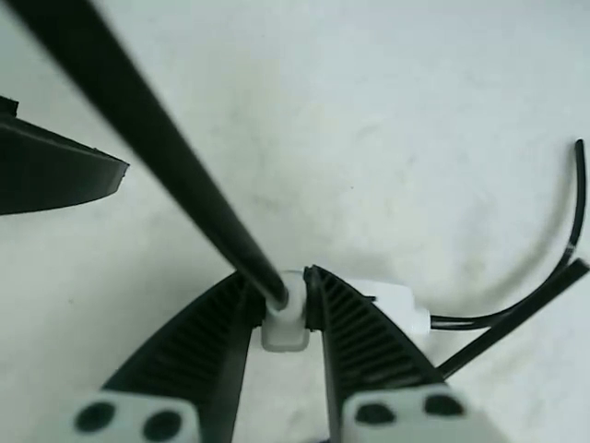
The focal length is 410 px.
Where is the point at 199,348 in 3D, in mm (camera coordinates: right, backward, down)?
(-24, -94, 29)

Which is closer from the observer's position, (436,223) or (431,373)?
(431,373)

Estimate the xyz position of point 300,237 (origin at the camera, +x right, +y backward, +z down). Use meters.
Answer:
(-0.002, -0.178, 0.007)

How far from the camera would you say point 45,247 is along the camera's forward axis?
173mm

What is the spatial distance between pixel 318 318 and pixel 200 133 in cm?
11.2

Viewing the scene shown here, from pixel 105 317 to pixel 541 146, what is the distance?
0.206 m

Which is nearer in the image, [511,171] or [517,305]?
[517,305]

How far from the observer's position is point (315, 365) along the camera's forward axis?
16.2cm

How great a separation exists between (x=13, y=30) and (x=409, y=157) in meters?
0.206

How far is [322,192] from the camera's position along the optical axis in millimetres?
185

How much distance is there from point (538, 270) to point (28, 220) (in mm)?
218

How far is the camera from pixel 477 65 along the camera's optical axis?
21.0cm

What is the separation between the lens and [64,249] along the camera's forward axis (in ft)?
0.566

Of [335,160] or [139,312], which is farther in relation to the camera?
[335,160]

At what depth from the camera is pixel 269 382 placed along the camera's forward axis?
0.523 ft

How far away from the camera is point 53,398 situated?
0.154 meters

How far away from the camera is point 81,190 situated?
11.5cm
